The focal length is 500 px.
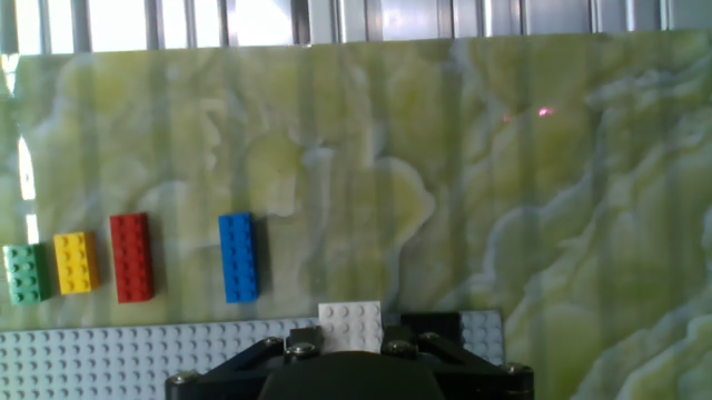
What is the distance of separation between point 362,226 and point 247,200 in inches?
2.56

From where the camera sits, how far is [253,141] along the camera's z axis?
277 millimetres

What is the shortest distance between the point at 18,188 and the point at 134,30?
4.21 inches

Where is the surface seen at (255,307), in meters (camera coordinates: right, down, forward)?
(-0.058, 0.062, 0.279)

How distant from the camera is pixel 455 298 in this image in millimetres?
280

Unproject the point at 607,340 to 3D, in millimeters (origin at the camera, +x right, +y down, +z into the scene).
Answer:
(139, 81, 282)

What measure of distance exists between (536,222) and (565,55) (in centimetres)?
9.4

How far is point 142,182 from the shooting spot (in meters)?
0.276

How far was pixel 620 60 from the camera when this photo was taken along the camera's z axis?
0.279 metres

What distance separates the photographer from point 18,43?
10.85 inches

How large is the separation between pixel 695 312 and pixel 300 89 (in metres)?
0.253

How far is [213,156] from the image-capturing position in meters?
0.277

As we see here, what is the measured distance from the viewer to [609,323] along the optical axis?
11.10 inches

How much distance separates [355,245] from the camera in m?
0.279

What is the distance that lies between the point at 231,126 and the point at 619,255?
226mm

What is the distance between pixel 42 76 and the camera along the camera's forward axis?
275 mm

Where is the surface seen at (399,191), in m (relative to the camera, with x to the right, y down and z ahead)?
(0.023, -0.002, 0.279)

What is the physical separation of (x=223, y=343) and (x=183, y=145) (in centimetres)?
11.1
